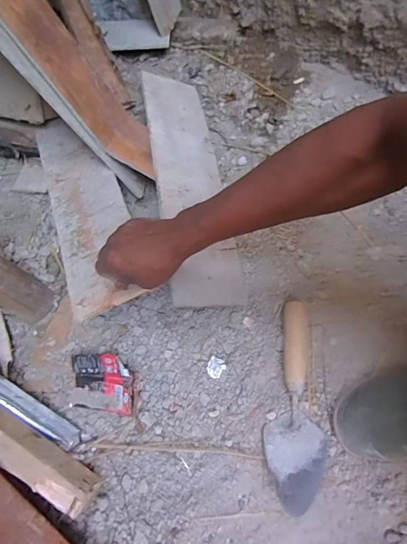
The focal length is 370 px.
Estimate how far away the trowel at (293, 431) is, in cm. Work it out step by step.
Edge pixels: (283, 308), (311, 502)
Real span ≈ 28.4 cm
Span in the image = √((311 - 283)² + (502 - 308)²) = 196 px
Distance from the camera = focal length × real span / span in the image = 370 × 28.4 / 196 = 53.6 cm
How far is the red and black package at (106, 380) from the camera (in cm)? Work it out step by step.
Edge pixels: (105, 353), (105, 411)
Real span ≈ 8.8 cm
Span in the image = 411 - 353 = 58 px
Distance from the camera = focal length × real span / span in the image = 370 × 8.8 / 58 = 56.1 cm
